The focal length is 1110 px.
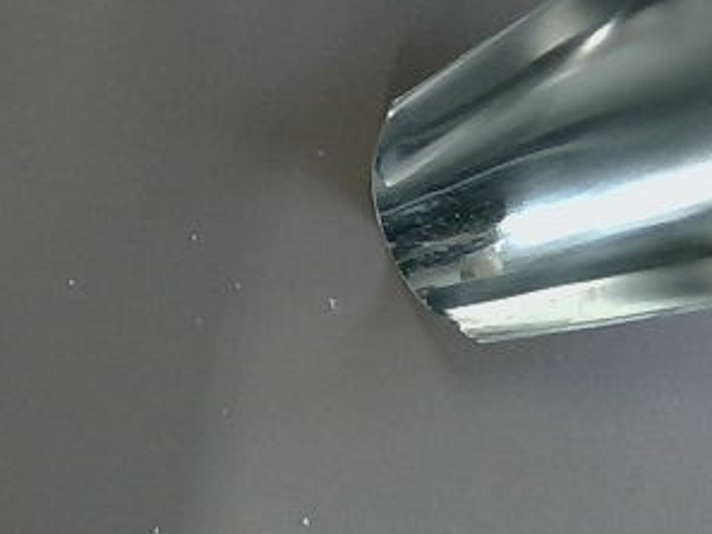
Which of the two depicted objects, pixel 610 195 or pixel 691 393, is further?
pixel 691 393

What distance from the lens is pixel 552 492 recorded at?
318 millimetres

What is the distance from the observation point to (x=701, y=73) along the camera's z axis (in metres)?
0.295

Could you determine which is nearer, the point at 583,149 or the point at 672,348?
the point at 583,149

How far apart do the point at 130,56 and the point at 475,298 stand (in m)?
0.120

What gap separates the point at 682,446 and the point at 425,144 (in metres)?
0.113

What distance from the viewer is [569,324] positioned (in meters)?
0.303

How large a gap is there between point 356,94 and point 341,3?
26 mm

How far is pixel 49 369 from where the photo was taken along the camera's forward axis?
0.314 meters

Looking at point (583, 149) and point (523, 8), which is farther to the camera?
point (523, 8)

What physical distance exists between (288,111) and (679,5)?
0.109m

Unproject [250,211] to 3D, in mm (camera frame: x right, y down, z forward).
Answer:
(-30, -16, 316)

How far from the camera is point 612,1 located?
29.2 centimetres

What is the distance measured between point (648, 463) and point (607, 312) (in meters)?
0.050

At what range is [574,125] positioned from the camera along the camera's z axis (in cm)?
29.7

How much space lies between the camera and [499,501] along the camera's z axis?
0.318 m

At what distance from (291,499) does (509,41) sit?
0.462 feet

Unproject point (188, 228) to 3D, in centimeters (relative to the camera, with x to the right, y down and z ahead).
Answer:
(-4.8, -1.1, 31.5)

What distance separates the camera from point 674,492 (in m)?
0.320

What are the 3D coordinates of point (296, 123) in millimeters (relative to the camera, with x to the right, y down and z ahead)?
(-17, -41, 316)

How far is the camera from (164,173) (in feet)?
1.033
